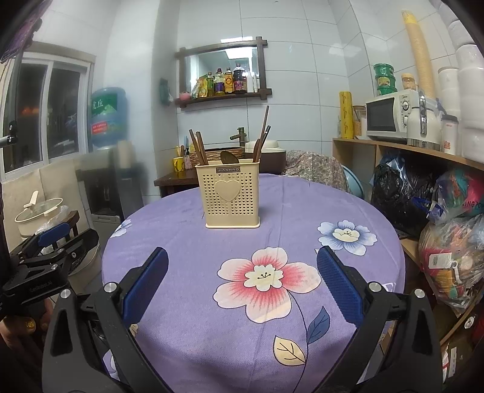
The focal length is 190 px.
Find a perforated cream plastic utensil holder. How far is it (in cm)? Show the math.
Pixel: (229, 187)
Endpoints: (201, 194), (258, 193)
Size in the image = √((258 - 201)² + (194 - 193)²) = 57 px
Actual size ≈ 13.1 cm
Distance = focal length × actual size / size in the image = 190 × 13.1 / 57 = 43.7 cm
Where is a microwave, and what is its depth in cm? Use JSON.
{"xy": [389, 111], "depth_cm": 67.4}
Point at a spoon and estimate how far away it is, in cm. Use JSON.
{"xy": [227, 157], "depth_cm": 42.3}
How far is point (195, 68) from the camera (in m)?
1.28
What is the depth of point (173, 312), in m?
0.21
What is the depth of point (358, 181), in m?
1.08
